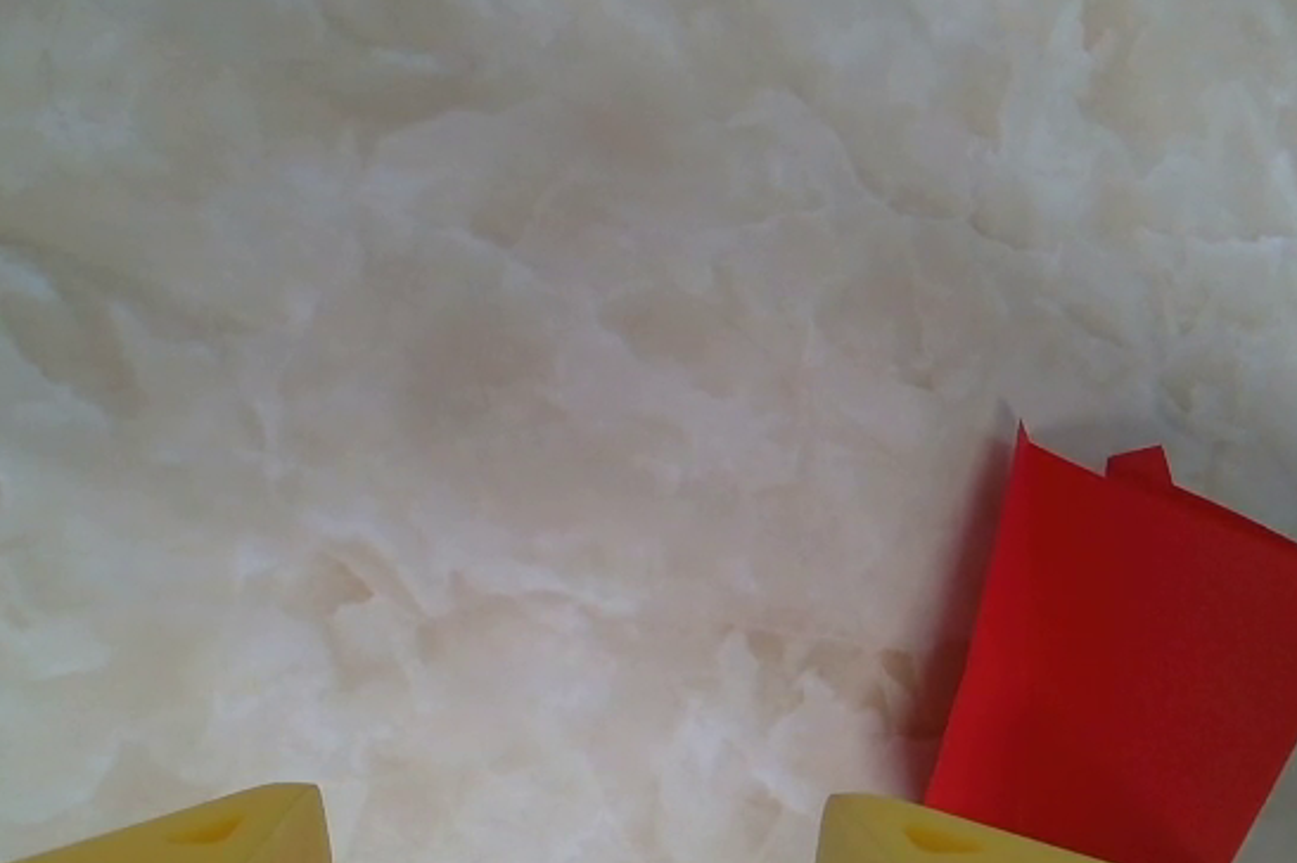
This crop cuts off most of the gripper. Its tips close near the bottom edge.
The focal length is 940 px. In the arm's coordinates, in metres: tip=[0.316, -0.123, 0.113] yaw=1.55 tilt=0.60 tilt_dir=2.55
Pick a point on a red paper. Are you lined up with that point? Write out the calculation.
Red paper: at (1155, 657)
Where the gripper would land, going straight down: (400, 682)
Gap right in the picture ≈ 0.183 m
Gap up in the picture ≈ 0.001 m
Picture right, in the arm's axes = (cos(yaw), sin(yaw)) = (cos(1.55), sin(1.55)) = (0.021, 1.000)
Picture up, in the arm's axes = (-sin(yaw), cos(yaw)) = (-1.000, 0.021)
Move = gap right * picture right + gap up * picture up = 0.183 * (0.021, 1.000) + 0.001 * (-1.000, 0.021) = (0.003, 0.183) m
Goal = tip + move = (0.316, -0.123) + (0.003, 0.183) = (0.319, 0.060) m
Length of the move = sqrt(0.003^2 + 0.183^2) = 0.183 m
Lined up (within 0.02 m)? 0.183 >= 0.02, so no
